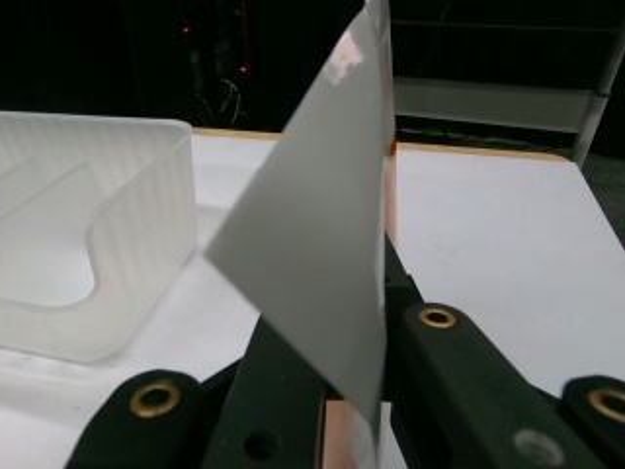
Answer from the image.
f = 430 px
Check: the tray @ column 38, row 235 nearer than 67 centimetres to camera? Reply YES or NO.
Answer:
YES
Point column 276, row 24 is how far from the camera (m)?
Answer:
1.736
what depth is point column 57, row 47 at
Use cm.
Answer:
137.7
